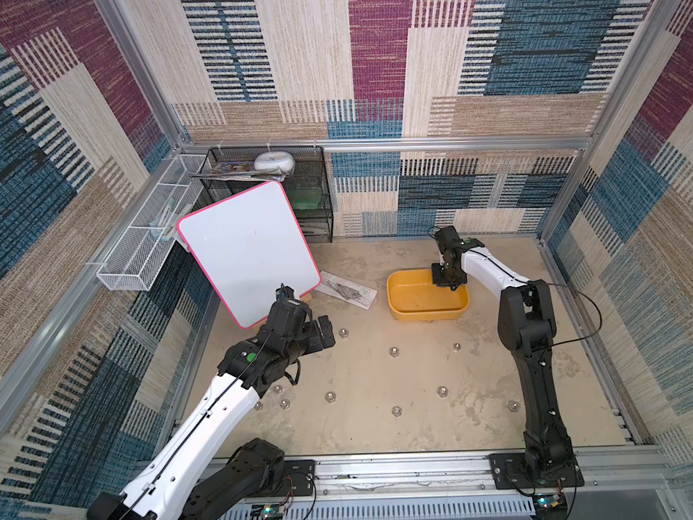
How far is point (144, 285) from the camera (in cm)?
65.5
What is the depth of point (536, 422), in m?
0.66
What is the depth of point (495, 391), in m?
0.88
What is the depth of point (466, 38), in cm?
76.4
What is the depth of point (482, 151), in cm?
100.8
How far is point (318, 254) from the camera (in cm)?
118.4
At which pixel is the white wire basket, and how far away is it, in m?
(136, 261), 0.716 m
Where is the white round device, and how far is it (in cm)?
(278, 161), 90.4 cm
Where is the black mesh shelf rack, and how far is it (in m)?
(301, 171), 1.044 m
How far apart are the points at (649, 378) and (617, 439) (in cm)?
17.0
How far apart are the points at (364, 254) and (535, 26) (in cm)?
78.4
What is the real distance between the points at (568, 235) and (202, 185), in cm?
116.3
